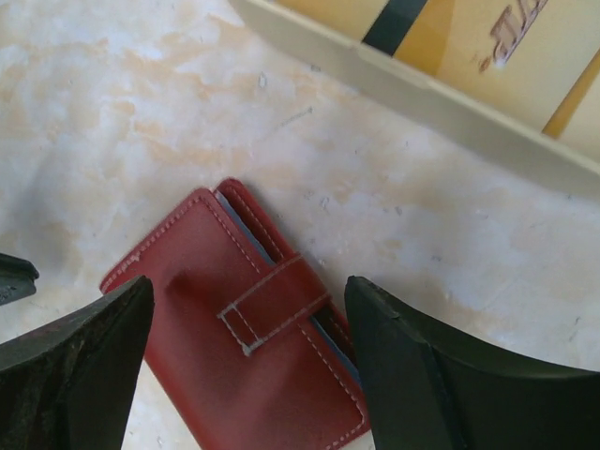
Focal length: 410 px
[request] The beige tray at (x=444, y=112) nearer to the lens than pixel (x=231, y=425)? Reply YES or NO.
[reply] YES.
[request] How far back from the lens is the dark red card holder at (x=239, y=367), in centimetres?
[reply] About 14.8 centimetres.
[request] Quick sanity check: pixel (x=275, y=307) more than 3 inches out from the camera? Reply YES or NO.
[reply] YES.
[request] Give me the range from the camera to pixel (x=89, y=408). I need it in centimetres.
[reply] About 8.8 centimetres.
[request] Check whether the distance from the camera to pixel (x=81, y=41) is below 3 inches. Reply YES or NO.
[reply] NO.
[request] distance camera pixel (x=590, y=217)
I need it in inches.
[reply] About 5.7 inches.
